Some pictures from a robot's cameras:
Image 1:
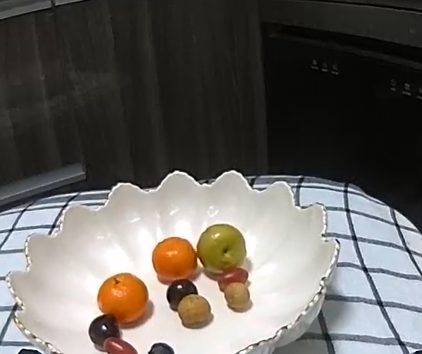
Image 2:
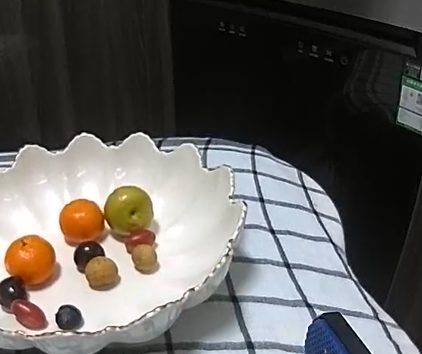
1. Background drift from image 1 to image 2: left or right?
Left.
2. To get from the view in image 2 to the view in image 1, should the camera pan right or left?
Left.
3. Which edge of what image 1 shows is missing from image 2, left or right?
Left.
